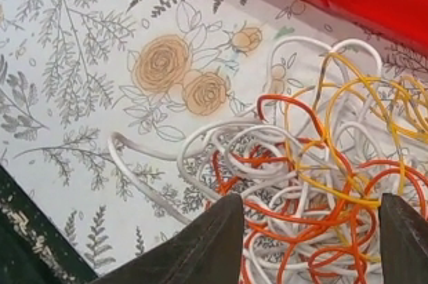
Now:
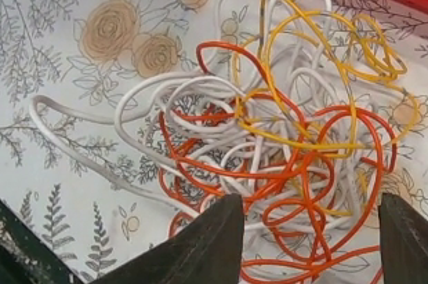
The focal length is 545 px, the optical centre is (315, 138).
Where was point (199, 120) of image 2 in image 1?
[250, 162]
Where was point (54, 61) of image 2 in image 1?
[106, 88]
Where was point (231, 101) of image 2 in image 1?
[278, 144]
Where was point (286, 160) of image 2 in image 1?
[330, 207]
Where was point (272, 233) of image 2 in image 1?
[309, 272]
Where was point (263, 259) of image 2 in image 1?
out of view
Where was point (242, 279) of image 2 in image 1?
out of view
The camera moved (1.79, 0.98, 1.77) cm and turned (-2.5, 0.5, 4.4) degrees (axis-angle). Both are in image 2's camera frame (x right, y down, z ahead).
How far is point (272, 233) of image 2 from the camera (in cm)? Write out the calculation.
Same point in image 1: (309, 272)
Lens distortion: small
With the camera's turn undone = (309, 272) rotated by (2.5, -0.5, -4.4) degrees = (314, 247)
Shift in x = 314 - 272 = 42 px
Pixels from centre = 314 - 315 = -1 px
Depth = (focal length · move right - pixels from centre · move ahead) / shift = (545 · 1.79 - (-1) · 1.77) / 42 = (975.55 - (-1.77)) / 42 = 977.32 / 42 = 23.3 cm
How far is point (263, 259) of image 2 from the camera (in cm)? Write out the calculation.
Same point in image 1: out of view, so can't triangulate
Depth ≈ 23.7 cm
